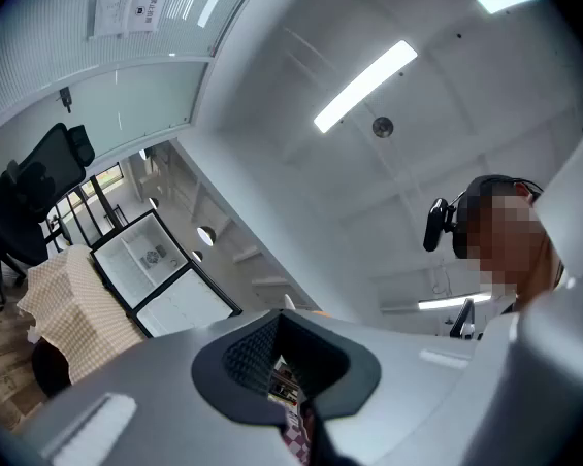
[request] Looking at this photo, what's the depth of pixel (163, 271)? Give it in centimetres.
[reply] 83.6cm
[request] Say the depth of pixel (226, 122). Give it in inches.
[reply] 83.9in
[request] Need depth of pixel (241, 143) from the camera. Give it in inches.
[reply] 93.5in
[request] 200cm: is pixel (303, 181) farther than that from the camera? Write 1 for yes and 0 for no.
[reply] 1
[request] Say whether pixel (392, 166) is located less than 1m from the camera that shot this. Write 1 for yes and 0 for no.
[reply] 0
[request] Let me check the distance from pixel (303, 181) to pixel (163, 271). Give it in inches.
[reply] 106.5in
